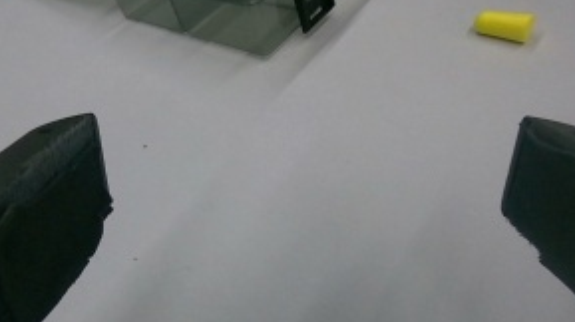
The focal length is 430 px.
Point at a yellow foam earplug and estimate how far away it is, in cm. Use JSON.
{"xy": [508, 26], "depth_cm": 19.6}
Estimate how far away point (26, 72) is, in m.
0.270
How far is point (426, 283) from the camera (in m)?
0.133
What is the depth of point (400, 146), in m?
0.172
